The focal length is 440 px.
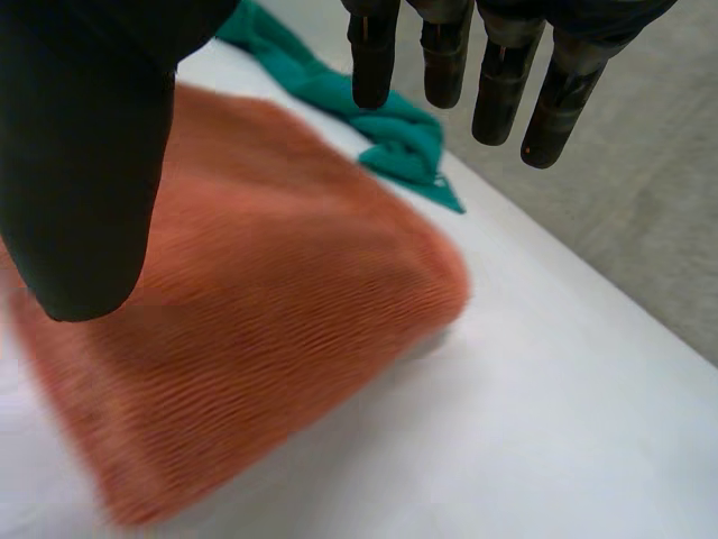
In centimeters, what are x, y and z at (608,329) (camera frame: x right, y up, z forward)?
(25.4, -6.4, 44.0)

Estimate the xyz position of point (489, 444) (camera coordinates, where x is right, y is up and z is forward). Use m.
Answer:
(0.068, -0.090, 0.221)

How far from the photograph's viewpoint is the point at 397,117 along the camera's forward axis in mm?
533

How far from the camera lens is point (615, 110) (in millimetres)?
603

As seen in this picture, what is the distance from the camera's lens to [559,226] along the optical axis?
66.2 cm

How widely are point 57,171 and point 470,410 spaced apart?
0.715 feet

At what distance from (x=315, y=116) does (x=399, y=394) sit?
39.3 cm

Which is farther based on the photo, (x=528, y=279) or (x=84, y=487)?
(x=528, y=279)

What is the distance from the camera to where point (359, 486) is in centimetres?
16.7

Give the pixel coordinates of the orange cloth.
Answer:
(259, 326)

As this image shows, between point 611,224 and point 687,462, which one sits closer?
point 687,462

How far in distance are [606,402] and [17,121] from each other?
35.9 centimetres

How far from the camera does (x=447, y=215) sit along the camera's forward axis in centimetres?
47.1

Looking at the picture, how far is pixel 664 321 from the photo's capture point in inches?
22.56

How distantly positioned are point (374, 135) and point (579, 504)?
42.7cm

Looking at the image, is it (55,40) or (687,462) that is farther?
(687,462)

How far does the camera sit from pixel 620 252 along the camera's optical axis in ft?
1.99

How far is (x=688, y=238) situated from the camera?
553mm
